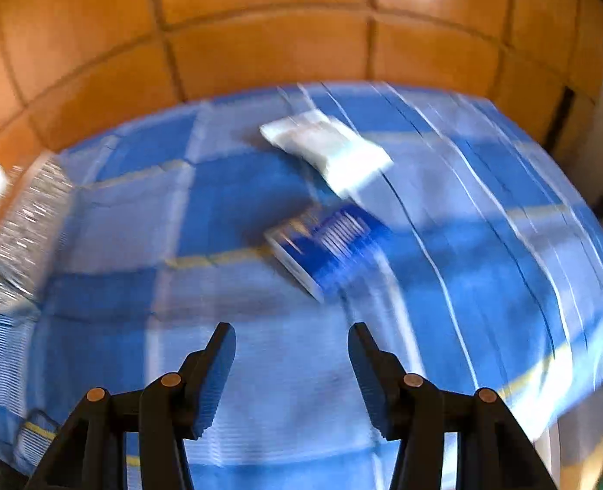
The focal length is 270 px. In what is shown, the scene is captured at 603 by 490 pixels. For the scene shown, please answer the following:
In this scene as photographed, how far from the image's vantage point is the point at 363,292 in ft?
0.606

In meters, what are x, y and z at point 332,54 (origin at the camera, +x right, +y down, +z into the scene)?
(0.064, -0.373, 0.424)

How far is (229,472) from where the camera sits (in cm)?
11.1

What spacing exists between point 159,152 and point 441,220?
360mm

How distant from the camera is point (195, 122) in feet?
1.201

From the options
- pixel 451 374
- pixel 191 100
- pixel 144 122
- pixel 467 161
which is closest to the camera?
pixel 451 374

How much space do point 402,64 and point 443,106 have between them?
0.462 feet

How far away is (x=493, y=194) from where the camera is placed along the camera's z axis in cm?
25.8

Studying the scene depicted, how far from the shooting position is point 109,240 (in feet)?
0.738

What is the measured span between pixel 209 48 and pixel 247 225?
391 mm

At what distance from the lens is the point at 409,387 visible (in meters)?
0.069

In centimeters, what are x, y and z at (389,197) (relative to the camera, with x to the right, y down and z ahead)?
(8.7, -4.8, 25.0)

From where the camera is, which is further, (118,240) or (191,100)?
(191,100)

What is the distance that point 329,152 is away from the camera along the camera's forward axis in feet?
0.815

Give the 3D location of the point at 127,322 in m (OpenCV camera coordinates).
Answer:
(-0.136, 0.060, 0.170)

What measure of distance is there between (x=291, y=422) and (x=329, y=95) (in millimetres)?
460

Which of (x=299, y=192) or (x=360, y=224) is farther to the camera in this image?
(x=299, y=192)

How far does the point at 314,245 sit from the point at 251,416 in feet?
0.390

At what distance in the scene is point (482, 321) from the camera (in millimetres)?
164

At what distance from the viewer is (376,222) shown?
0.194 m

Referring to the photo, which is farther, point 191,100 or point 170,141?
point 191,100

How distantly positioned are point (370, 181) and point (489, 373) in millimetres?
211

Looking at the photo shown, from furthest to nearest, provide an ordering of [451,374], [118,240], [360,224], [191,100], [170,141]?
[191,100], [170,141], [118,240], [360,224], [451,374]
